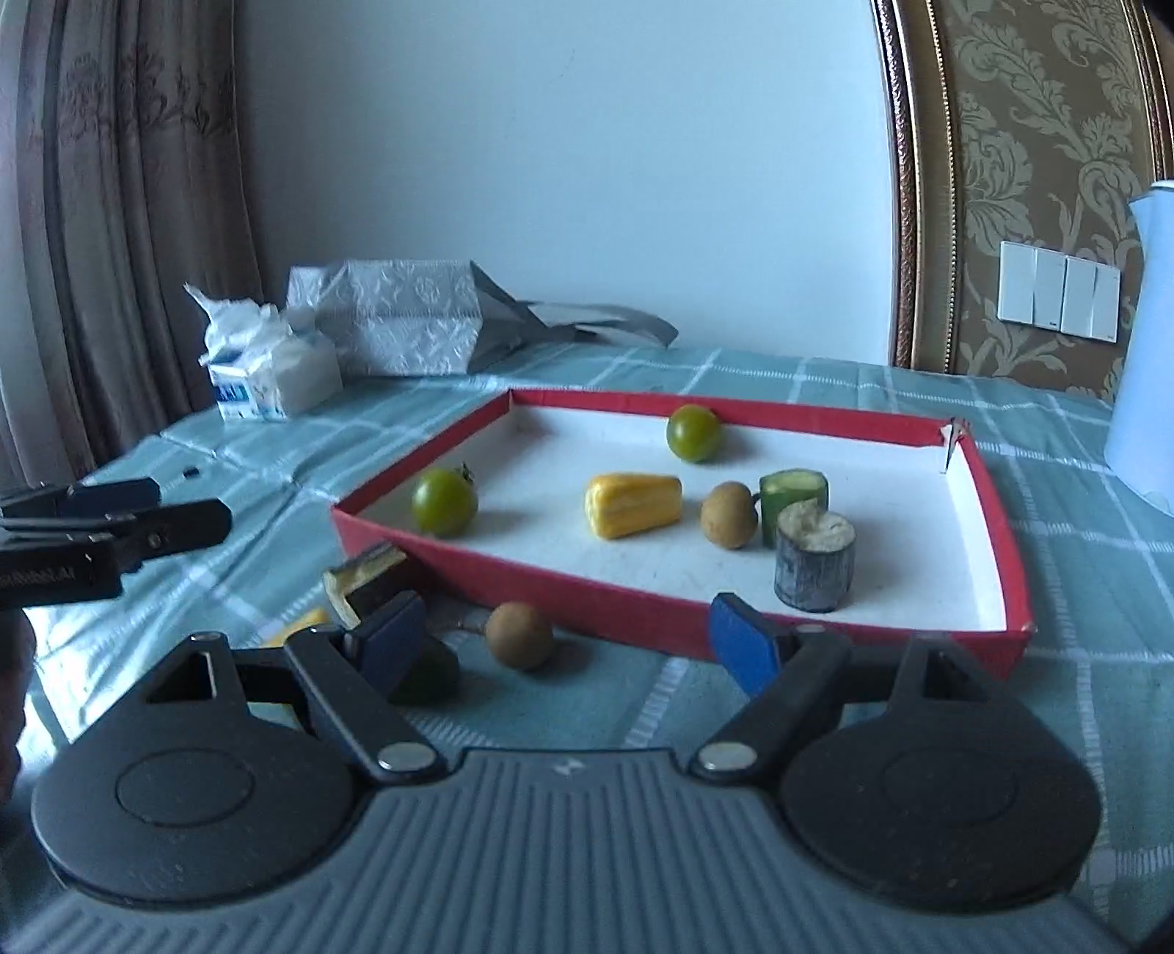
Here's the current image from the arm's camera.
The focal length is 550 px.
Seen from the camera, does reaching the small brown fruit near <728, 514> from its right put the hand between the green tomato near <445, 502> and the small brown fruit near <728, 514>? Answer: No.
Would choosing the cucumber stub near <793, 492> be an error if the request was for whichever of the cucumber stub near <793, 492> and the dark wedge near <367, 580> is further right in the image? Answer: No.
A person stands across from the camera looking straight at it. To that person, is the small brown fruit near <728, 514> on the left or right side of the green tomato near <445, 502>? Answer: Left.
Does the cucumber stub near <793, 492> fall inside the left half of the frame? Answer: No.
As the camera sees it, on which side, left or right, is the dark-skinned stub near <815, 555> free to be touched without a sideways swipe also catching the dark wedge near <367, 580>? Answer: Right.
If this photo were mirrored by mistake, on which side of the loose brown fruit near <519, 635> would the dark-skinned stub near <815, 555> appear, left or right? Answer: Left.
